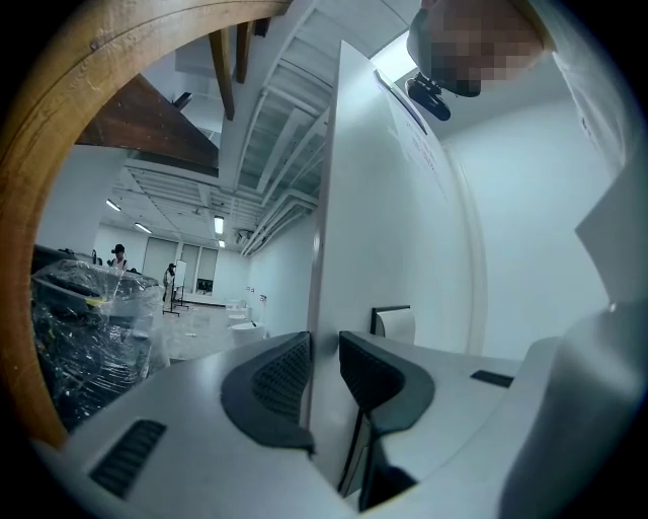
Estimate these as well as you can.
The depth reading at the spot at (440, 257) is 25 centimeters.
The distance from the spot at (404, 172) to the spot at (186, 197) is 340 centimeters.
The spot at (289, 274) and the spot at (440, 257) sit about 266 centimeters from each other.
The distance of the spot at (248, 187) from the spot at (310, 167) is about 94 centimeters.
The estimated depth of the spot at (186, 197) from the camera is 211 centimeters.
